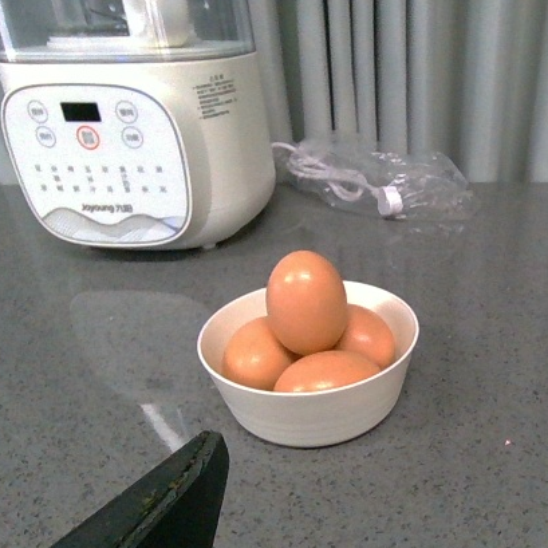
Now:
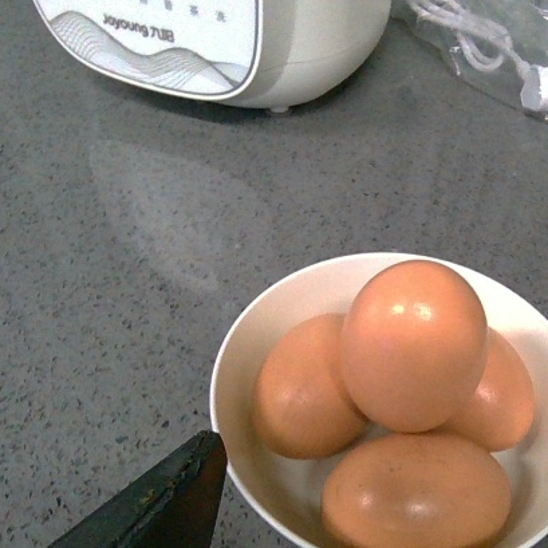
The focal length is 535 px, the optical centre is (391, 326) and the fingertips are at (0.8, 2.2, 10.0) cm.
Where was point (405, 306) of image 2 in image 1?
[292, 276]
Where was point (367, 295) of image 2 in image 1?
[272, 280]
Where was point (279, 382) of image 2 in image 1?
[237, 355]
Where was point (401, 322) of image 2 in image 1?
[292, 283]
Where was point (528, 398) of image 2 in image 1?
[390, 340]
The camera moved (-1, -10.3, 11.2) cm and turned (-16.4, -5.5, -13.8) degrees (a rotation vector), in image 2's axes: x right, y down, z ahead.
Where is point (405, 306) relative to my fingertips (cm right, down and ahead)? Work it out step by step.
Match in image 1: (292, 276)
Lens distortion: small
Corrected for the turn = (292, 276) rotated by (16.4, 5.5, 13.8) degrees = (374, 98)
Parallax in y = 98 - 306 = -208 px
Pixels from centre = 98 - 326 = -228 px
Depth = (focal length * move down - pixels from centre * move ahead) / parallax = (535 * (-10.3) - (-228) * 11.2) / (-208) = (-5510.5 - (-2553.6)) / (-208) = -2956.9 / (-208) = 14.2 cm
Right of the camera = (x - centre x) * depth / focal length = (405 - 391) * 14.2 / 535 = 0.4 cm
Down from the camera = (y - centre y) * depth / focal length = (306 - 326) * 14.2 / 535 = -0.5 cm
From the fingertips = (right, down, depth) - fingertips = (0.4, -0.5, 14.2) - (0.8, 2.2, 10.0) = (-0.4, -2.7, 4.2) cm
Would closing now pinch that exact spot? no
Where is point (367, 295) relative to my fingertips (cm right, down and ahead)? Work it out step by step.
Match in image 1: (272, 280)
Lens distortion: small
Corrected for the turn = (272, 280) rotated by (16.4, 5.5, 13.8) degrees = (352, 97)
Parallax in y = 97 - 295 = -198 px
Pixels from centre = 97 - 326 = -229 px
Depth = (focal length * move down - pixels from centre * move ahead) / parallax = (535 * (-10.3) - (-229) * 11.2) / (-198) = (-5510.5 - (-2564.8)) / (-198) = -2945.7 / (-198) = 14.9 cm
Right of the camera = (x - centre x) * depth / focal length = (367 - 391) * 14.9 / 535 = -0.7 cm
Down from the camera = (y - centre y) * depth / focal length = (295 - 326) * 14.9 / 535 = -0.9 cm
From the fingertips = (right, down, depth) - fingertips = (-0.7, -0.9, 14.9) - (0.8, 2.2, 10.0) = (-1.5, -3.1, 4.9) cm
Would closing now pinch that exact spot? no
